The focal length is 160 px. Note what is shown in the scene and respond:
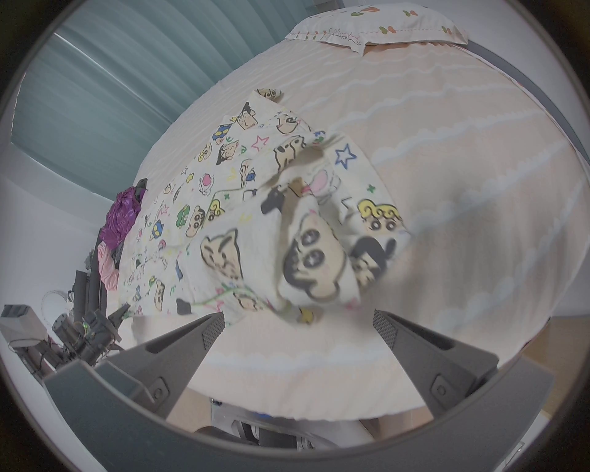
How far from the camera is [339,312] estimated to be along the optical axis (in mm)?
113

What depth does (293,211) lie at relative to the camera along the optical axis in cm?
10.1

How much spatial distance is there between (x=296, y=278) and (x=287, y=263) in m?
0.010

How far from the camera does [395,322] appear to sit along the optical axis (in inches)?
2.52

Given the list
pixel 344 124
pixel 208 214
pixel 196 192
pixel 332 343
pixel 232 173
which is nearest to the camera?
pixel 332 343

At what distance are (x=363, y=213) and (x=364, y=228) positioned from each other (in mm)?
13

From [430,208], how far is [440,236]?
24 millimetres

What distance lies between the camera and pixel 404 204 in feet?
0.379

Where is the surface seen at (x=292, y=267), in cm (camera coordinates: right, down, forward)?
(-0.1, 1.7, 8.7)

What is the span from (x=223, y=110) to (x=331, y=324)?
1.857 feet

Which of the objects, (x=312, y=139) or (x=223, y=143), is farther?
(x=223, y=143)

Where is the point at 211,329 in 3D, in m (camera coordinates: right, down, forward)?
(-0.046, 0.051, 0.074)

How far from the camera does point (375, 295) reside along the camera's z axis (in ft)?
0.349

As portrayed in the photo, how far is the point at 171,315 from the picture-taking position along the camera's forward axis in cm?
18.4

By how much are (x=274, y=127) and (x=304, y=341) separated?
0.815 ft

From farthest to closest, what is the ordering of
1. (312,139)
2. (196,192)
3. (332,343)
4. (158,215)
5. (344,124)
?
(158,215) → (196,192) → (344,124) → (312,139) → (332,343)

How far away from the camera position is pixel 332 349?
10.7 cm

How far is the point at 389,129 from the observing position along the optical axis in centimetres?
13.8

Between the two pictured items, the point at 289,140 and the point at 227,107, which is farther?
the point at 227,107

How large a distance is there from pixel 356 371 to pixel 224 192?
0.776ft

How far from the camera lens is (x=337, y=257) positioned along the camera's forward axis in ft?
0.263

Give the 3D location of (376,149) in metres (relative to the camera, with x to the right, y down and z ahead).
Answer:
(0.084, -0.088, 0.139)

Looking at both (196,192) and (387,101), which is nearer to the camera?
(387,101)
